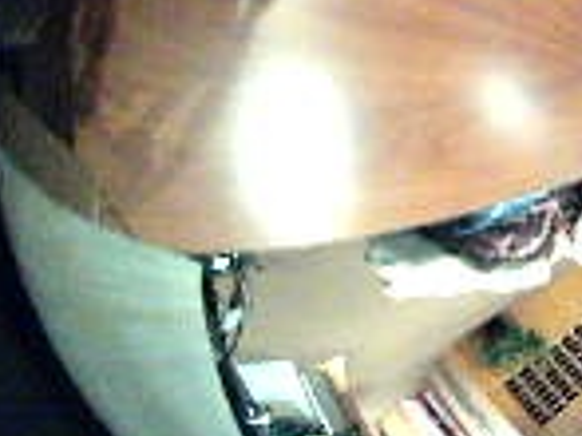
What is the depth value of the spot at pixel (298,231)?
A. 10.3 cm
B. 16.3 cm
B
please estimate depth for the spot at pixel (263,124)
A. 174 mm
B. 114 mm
B
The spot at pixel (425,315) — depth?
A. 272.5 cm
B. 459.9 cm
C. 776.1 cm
A
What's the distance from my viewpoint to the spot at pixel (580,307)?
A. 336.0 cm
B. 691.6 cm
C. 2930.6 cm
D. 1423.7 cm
A
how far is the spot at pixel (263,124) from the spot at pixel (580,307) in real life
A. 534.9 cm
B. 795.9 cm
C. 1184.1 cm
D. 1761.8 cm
A
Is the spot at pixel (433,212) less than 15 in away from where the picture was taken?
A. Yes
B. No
A
